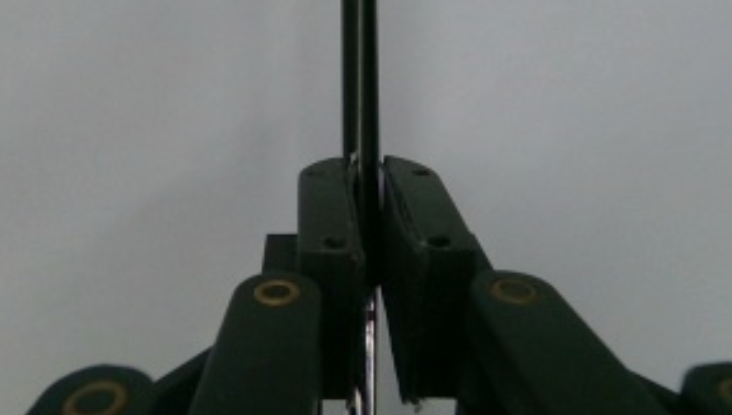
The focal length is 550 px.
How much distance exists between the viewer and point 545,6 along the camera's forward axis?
0.151 metres

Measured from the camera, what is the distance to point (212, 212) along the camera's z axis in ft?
0.443

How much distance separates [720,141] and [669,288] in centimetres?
4.1

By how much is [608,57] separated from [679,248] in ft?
0.168

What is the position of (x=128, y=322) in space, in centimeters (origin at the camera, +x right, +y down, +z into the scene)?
(-5.7, 2.8, 12.9)

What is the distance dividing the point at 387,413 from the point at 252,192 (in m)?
0.060

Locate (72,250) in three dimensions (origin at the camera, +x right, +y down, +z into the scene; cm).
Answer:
(-7.3, 1.1, 13.1)

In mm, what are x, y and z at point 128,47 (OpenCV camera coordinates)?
(-64, -43, 141)

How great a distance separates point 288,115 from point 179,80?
31mm

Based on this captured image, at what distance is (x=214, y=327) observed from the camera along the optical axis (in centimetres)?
13.1

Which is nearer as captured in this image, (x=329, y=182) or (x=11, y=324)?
(x=329, y=182)

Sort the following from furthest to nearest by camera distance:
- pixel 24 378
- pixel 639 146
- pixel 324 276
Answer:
pixel 639 146, pixel 24 378, pixel 324 276

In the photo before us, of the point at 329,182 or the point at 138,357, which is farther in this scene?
the point at 138,357

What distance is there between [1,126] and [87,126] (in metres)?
0.023

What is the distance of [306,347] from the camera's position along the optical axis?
0.062 metres

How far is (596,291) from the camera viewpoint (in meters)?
0.139

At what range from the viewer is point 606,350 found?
0.065m

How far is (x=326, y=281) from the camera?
7.7cm

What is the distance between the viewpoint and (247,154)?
0.138 metres

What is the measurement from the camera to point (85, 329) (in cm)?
12.8

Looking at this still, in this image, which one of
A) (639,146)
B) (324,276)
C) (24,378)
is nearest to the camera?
(324,276)

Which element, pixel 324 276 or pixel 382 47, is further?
pixel 382 47

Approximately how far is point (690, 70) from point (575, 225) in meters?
0.053
